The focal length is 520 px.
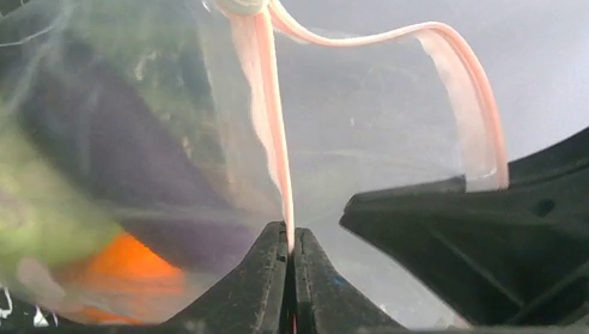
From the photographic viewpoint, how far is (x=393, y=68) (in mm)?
680

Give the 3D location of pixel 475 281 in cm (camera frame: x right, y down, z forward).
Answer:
(7.4, 4.7, 21.0)

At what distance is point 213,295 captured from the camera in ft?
0.301

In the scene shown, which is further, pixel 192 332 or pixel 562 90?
pixel 562 90

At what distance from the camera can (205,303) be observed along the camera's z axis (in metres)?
0.089

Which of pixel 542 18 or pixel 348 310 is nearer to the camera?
pixel 348 310

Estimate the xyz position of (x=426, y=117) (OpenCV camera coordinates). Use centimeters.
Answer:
(17.2, -6.4, 67.3)

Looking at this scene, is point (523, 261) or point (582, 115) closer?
point (523, 261)

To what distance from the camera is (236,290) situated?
94 mm

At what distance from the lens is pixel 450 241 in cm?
20.6

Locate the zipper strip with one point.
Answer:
(290, 235)

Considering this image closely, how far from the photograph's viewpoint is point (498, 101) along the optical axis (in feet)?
2.090

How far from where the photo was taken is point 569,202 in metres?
0.177

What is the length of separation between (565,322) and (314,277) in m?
0.133

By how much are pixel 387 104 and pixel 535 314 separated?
1.688 feet

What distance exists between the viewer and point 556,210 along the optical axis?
17.8 cm

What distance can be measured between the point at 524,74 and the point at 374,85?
0.612 ft

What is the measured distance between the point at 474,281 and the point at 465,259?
12mm
